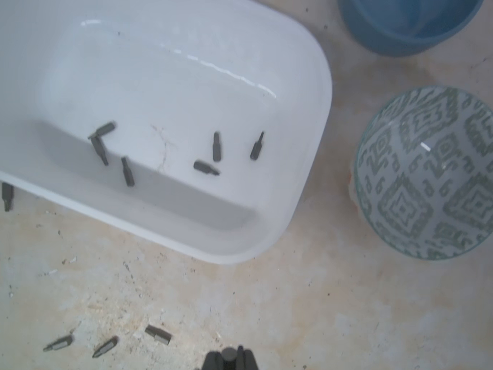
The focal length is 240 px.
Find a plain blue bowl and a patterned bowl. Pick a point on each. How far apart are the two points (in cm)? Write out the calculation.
Plain blue bowl: at (398, 21), depth ≈ 22.7 cm
Patterned bowl: at (434, 175), depth ≈ 21.6 cm
Gap across the image ≈ 13.9 cm
Depth gap = 22.7 − 21.6 = 1.1 cm
Total distance = √(gap across the image² + depth gap²) = √(13.9² + 1.1²) = 13.9 cm
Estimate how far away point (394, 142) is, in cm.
21.6
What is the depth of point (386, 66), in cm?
23.1
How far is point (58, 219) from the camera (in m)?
0.223
